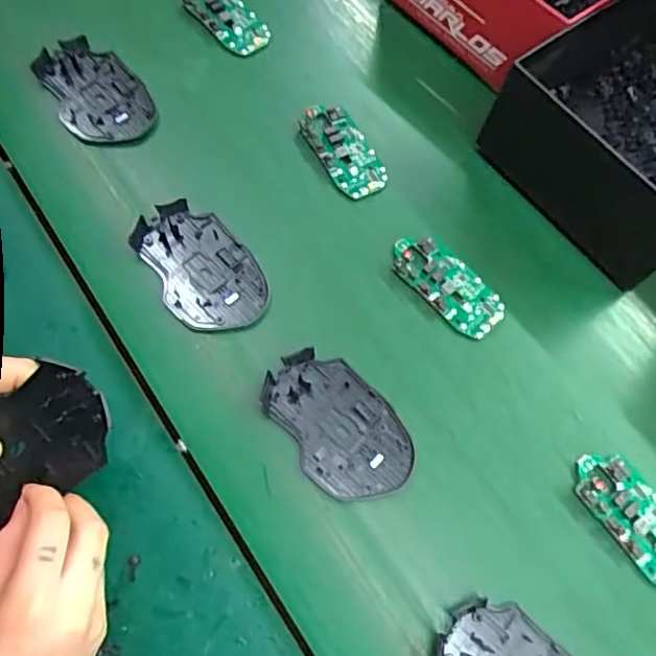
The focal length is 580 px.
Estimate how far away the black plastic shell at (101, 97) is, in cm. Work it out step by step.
Opposite edges: (66, 39), (126, 143)
Real span ≈ 10.4 cm
Span in pixels = √((126 − 66)² + (143 − 39)²) = 120 px
Depth = focal length × real span ÷ span in pixels = 580 × 10.4 ÷ 120 = 50.3 cm
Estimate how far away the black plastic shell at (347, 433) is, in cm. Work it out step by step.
Opposite edges: (292, 354), (386, 494)
Real span ≈ 11.8 cm
Span in pixels = √((386 − 292)² + (494 − 354)²) = 169 px
Depth = focal length × real span ÷ span in pixels = 580 × 11.8 ÷ 169 = 40.5 cm
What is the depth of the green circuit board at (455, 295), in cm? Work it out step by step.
Opposite edges: (399, 239), (492, 328)
Real span ≈ 10.1 cm
Span in pixels = √((492 − 399)² + (328 − 239)²) = 129 px
Depth = focal length × real span ÷ span in pixels = 580 × 10.1 ÷ 129 = 45.4 cm
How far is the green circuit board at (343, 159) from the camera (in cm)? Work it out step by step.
Opposite edges: (313, 106), (371, 195)
Real span ≈ 9.1 cm
Span in pixels = √((371 − 313)² + (195 − 106)²) = 106 px
Depth = focal length × real span ÷ span in pixels = 580 × 9.1 ÷ 106 = 49.8 cm
